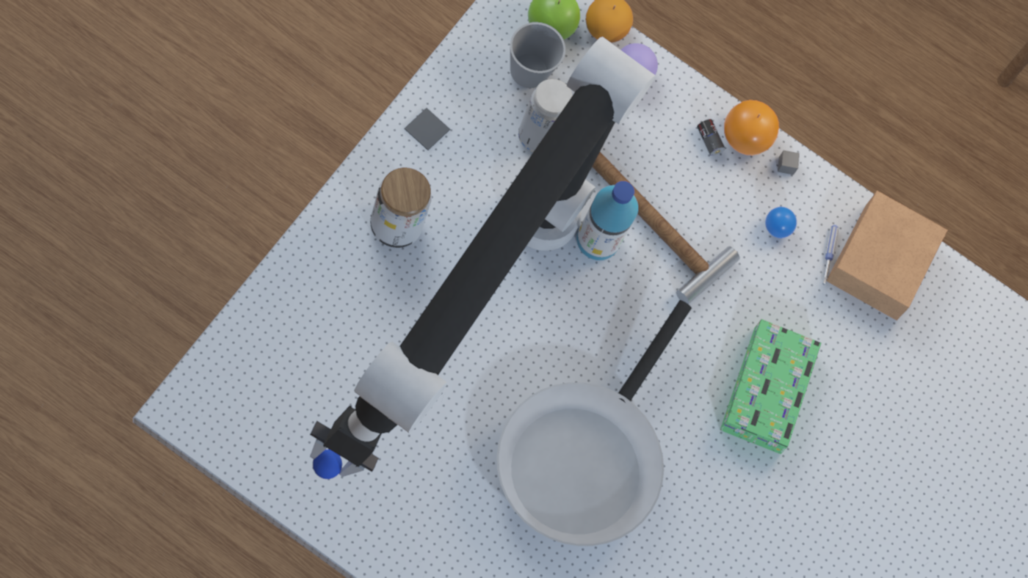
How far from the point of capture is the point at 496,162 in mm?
3321

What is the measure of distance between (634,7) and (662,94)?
992 millimetres

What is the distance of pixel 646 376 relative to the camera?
125.63 inches

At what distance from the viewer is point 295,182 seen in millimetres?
4121

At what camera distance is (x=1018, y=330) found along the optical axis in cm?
336.1

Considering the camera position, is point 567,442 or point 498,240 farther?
point 567,442

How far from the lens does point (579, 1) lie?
3438 millimetres

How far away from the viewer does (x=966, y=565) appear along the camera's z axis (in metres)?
3.22

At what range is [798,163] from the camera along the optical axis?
337.1 cm

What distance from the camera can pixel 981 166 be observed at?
436.3 cm

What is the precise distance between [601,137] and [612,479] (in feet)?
1.67

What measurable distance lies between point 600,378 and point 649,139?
39.5cm

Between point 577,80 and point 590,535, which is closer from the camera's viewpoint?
point 577,80

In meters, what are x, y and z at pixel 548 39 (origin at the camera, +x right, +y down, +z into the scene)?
(0.053, -0.375, 3.346)

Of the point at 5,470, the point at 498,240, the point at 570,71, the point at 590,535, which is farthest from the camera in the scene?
the point at 5,470

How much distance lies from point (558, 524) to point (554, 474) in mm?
73

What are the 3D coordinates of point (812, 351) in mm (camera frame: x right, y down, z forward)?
(437, 92, 3250)
